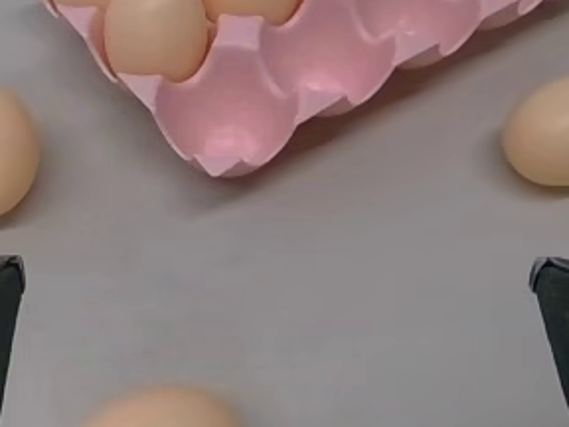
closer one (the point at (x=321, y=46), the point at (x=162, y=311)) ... point at (x=162, y=311)
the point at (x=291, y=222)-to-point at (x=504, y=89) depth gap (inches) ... 1.9
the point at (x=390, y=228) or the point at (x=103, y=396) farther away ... point at (x=390, y=228)
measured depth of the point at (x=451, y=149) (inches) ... 11.8
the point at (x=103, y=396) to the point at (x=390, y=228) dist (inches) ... 4.5
